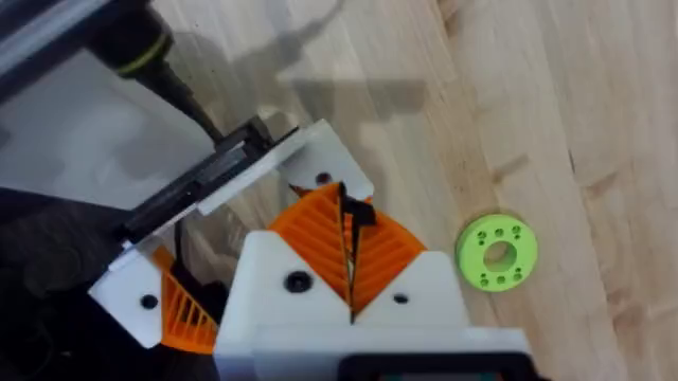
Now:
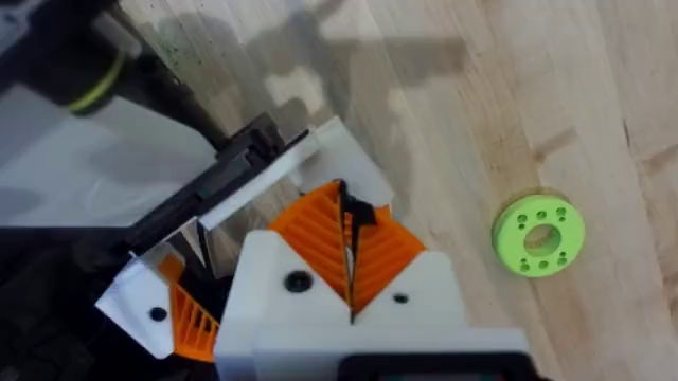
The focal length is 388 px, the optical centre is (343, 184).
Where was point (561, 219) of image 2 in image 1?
[517, 237]
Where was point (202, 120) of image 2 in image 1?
[202, 117]
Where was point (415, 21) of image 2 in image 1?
[390, 52]
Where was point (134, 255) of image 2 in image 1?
[129, 243]
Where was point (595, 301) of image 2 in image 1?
[548, 316]
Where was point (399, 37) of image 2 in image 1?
[376, 65]
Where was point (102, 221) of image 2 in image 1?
[105, 200]
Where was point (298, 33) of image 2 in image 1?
[284, 55]
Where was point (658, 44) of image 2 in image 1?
[595, 86]
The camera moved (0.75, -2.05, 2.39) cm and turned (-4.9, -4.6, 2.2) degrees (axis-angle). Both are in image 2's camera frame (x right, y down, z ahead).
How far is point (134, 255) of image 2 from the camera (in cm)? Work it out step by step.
Match in image 1: (129, 243)
Lens distortion: small
Without the rotation = (129, 243) rotated by (4.9, 4.6, -2.2) degrees = (171, 215)
Disparity in y = 215 - 255 = -40 px
Pixels from centre = 215 - 184 = 31 px
Depth = (focal length × move down - pixels from centre × move ahead) / disparity = (388 × (-2.05) - 31 × 2.39) / (-40) = (-795.4 - 74.09) / (-40) = -869.49 / (-40) = 21.7 cm
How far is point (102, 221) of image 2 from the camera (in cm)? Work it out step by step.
Match in image 1: (105, 200)
Lens distortion: small
Without the rotation = (105, 200) rotated by (4.9, 4.6, -2.2) degrees = (146, 175)
Disparity in y = 175 - 221 = -46 px
Pixels from centre = 175 - 184 = -9 px
Depth = (focal length × move down - pixels from centre × move ahead) / disparity = (388 × (-2.05) - (-9) × 2.39) / (-46) = (-795.4 - (-21.51)) / (-46) = -773.89 / (-46) = 16.8 cm
